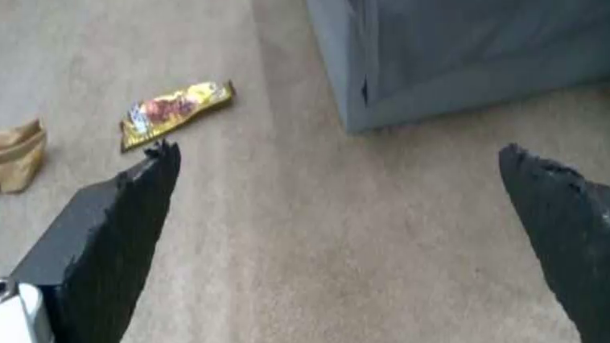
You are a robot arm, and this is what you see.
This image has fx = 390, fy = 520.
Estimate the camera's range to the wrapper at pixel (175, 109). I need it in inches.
27.2 inches

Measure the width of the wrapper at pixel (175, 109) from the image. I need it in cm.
6.6 centimeters

